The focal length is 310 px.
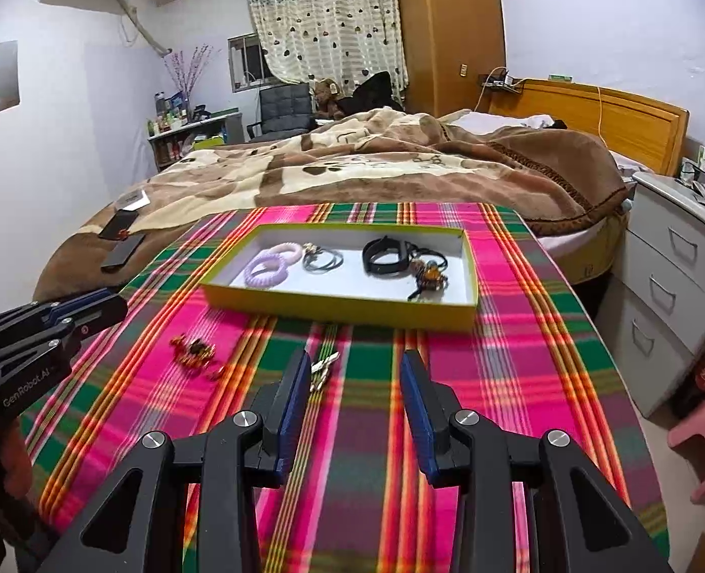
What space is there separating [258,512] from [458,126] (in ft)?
6.070

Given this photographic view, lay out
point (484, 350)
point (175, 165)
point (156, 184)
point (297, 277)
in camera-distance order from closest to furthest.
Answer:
point (484, 350) → point (297, 277) → point (156, 184) → point (175, 165)

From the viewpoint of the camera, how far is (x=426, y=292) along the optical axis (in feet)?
1.035

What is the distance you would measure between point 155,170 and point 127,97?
0.708 m

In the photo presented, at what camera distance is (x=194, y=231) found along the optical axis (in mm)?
513

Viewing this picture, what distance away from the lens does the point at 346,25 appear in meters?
1.980

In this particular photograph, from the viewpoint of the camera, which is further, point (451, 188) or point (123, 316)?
point (451, 188)

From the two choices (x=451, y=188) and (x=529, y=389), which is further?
(x=451, y=188)

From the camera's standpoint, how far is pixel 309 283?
0.346m

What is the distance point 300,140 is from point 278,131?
3.782 feet

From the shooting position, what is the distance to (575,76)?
0.990m

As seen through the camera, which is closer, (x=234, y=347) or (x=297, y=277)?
(x=234, y=347)

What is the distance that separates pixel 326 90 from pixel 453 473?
2704 millimetres

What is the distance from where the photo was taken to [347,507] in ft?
0.501

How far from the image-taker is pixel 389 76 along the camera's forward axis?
2.218 m

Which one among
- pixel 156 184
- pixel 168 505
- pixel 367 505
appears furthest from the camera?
pixel 156 184

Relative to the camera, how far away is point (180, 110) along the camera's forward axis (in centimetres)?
212.2

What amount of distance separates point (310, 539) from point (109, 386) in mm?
241

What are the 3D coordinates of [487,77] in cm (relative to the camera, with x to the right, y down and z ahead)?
(88.7, -136.3, 156.7)

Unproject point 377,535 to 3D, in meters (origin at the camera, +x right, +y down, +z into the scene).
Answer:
(0.014, 0.142, 0.136)

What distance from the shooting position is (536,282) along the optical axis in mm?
315

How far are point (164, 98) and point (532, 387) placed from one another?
10.340 ft
